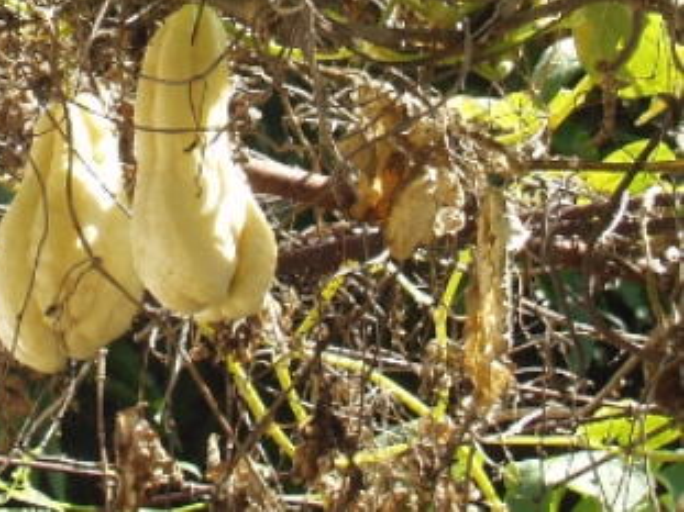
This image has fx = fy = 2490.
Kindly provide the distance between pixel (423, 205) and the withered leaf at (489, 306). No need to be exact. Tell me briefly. ~6 cm
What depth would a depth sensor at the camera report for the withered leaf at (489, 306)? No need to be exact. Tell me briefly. I'd say 114 cm.
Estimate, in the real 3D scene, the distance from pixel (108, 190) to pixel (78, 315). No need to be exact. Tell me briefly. I get 6 cm.
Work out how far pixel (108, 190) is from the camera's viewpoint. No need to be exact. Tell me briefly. Pixel (108, 190) sits about 112 cm away.
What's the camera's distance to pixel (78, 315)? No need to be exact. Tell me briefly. Estimated at 108 cm.
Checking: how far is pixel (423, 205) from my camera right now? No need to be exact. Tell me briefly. 117 cm or so.
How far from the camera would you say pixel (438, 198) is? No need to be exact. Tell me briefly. Close to 117 cm.
